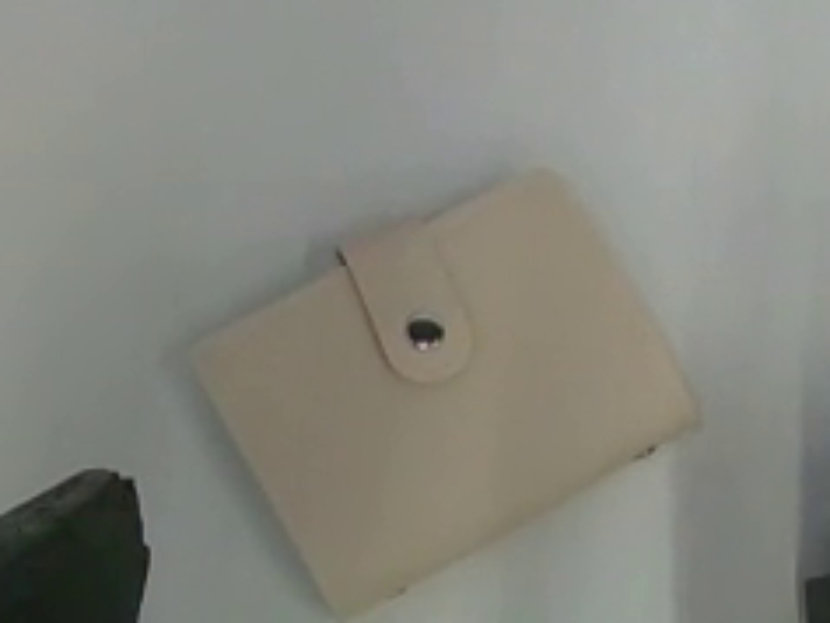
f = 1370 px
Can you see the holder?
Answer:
Yes.
